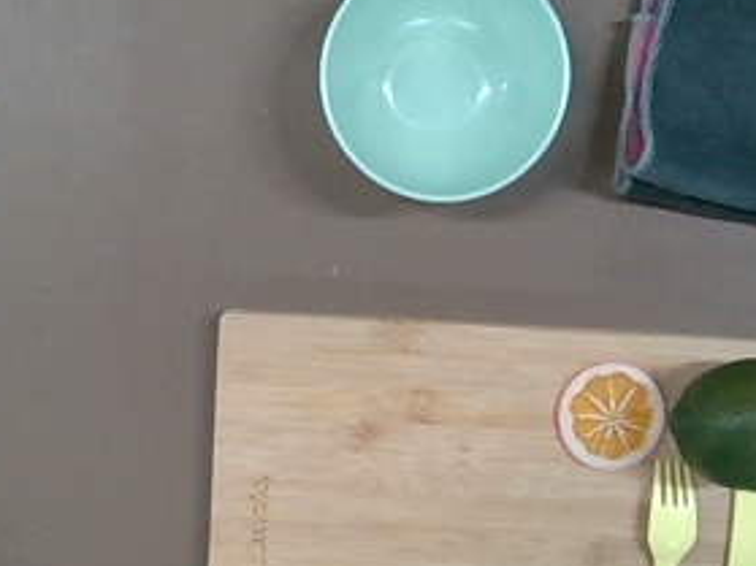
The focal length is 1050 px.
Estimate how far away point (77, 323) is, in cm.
57.1
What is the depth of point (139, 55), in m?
0.555
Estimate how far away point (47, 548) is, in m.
0.585
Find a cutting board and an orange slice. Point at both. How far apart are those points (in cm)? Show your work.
Cutting board: at (415, 548), depth ≈ 56.9 cm
Orange slice: at (611, 404), depth ≈ 55.4 cm
Offset in the image plane ≈ 12.9 cm
Depth offset = 56.9 − 55.4 = 1.5 cm
Straight-line distance = √(offset in the image plane² + depth offset²) = √(12.9² + 1.5²) = 13.0 cm
